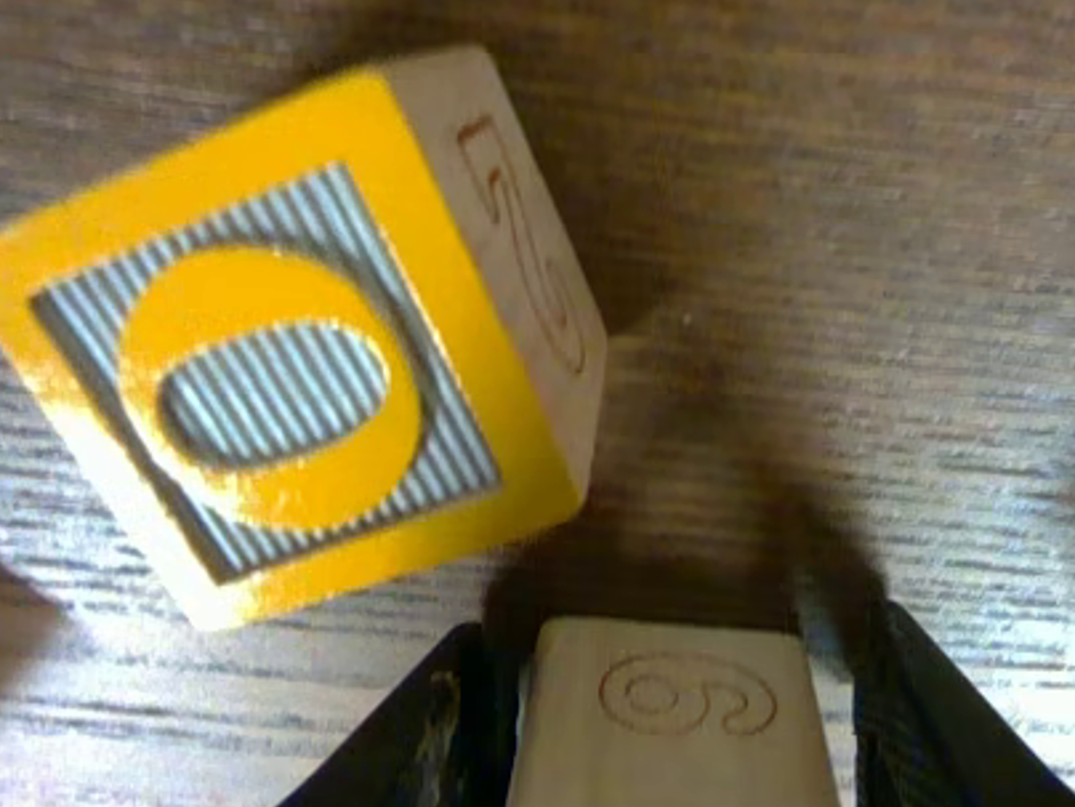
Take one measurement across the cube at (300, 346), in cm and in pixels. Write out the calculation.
True size: about 3.0 cm
Opposite edges: (207, 136), (400, 571)
Size in pixels = sqrt((400 - 207)^2 + (571 - 136)^2) = 476 px
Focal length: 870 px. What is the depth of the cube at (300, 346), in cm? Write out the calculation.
Depth = focal length * true size / size in pixels = 870 * 3.0 / 476 = 5.5 cm
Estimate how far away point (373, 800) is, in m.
0.061
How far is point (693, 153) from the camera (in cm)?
7.8
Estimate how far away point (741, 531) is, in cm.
9.2
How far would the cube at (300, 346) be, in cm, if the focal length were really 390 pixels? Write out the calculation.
Depth = focal length * true size / size in pixels = 390 * 3.0 / 476 = 2.5 cm
